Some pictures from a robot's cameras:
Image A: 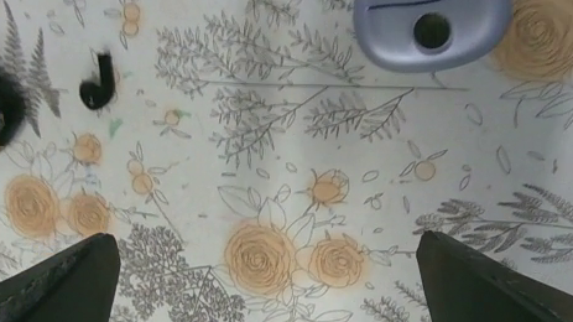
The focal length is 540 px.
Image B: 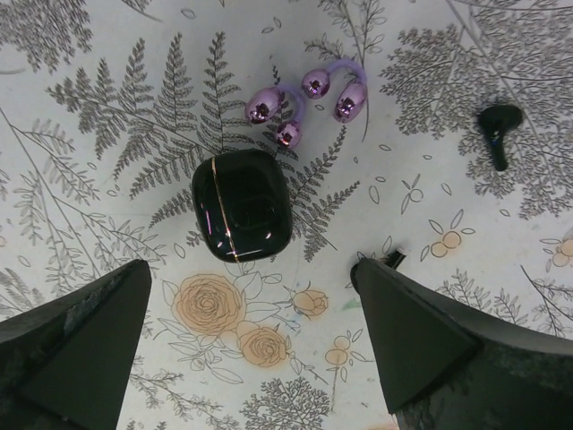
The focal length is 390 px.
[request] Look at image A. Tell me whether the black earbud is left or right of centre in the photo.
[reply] left
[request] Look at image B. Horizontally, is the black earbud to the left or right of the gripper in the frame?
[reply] right
